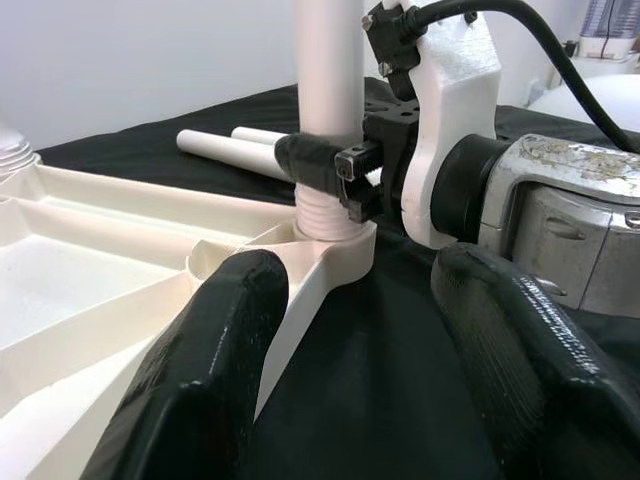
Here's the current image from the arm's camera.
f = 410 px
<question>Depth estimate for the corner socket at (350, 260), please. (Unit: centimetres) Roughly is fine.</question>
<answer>Approximately 25 centimetres.</answer>
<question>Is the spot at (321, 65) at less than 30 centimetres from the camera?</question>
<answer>Yep.</answer>
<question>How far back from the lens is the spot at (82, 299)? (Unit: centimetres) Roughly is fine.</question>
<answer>Approximately 25 centimetres.</answer>
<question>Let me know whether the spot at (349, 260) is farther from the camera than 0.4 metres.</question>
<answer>Nope.</answer>
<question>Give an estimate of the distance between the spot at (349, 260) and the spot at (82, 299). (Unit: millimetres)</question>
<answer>Approximately 167 millimetres.</answer>
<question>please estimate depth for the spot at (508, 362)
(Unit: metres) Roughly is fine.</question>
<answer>Approximately 0.07 metres.</answer>
